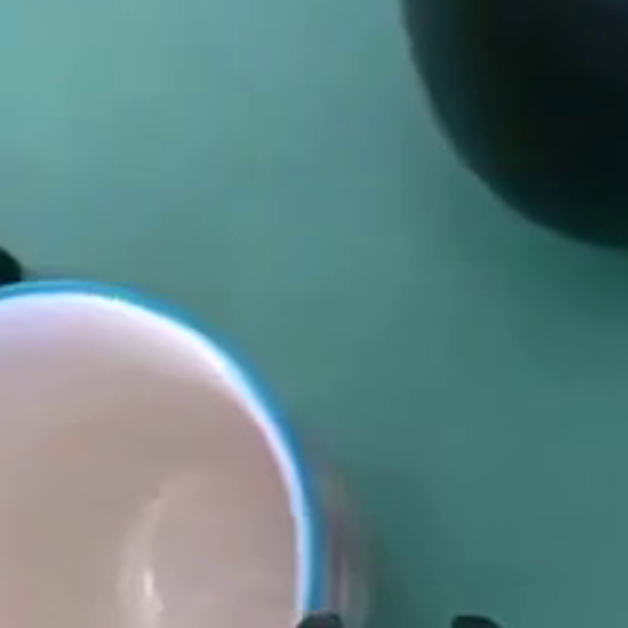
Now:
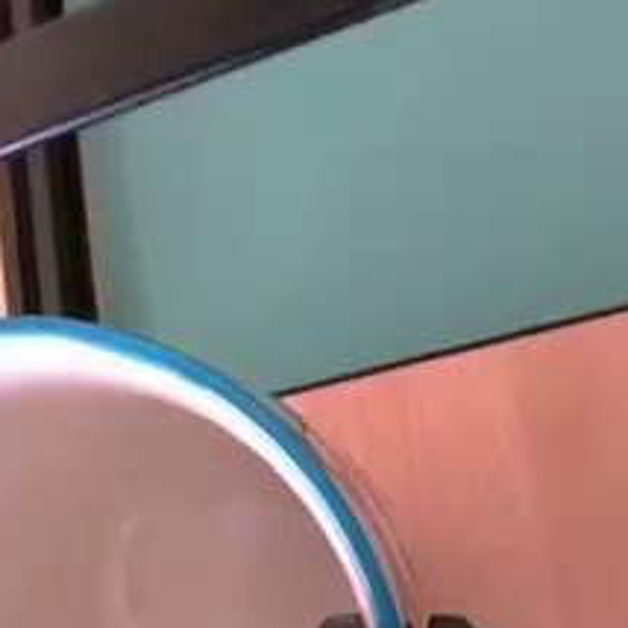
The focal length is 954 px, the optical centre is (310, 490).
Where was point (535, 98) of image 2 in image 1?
out of view
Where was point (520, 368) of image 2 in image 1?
out of view
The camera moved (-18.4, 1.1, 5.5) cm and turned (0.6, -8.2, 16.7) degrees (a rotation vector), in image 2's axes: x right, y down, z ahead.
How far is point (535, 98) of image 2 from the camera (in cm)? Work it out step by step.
Same point in image 1: out of view, so can't triangulate
Depth ≈ 25.3 cm
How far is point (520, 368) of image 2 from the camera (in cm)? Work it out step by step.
Same point in image 1: out of view, so can't triangulate
Depth ≈ 20.2 cm
